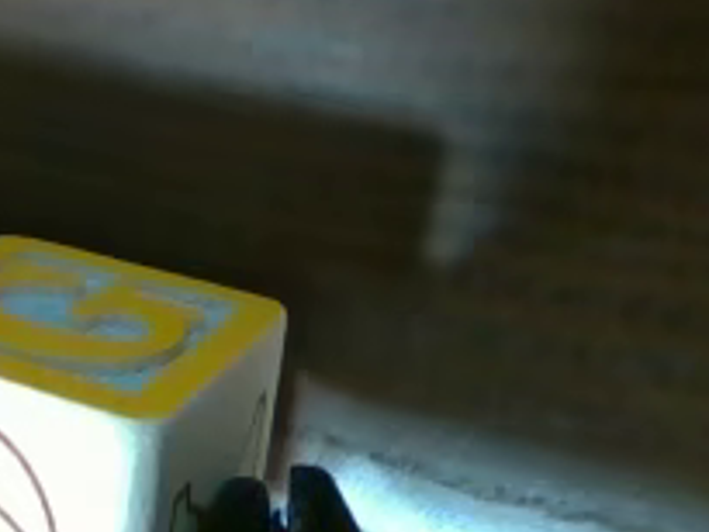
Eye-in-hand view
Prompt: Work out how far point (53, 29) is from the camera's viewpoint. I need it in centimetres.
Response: 11.2 cm

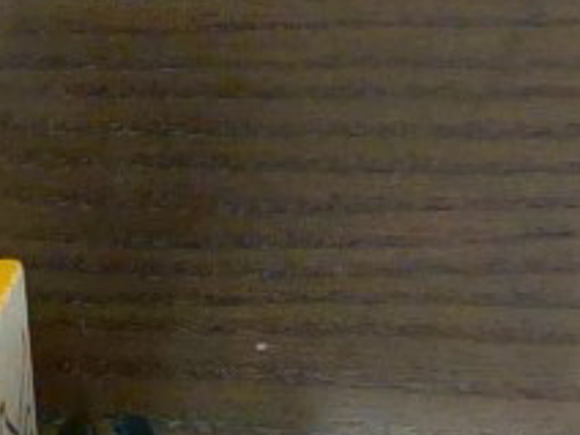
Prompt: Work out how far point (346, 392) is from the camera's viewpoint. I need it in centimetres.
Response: 10.3 cm

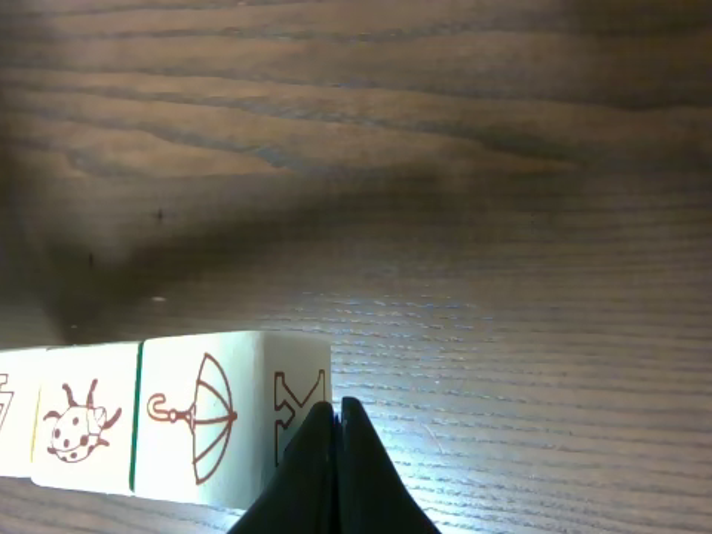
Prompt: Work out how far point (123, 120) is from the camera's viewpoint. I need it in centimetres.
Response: 20.1 cm

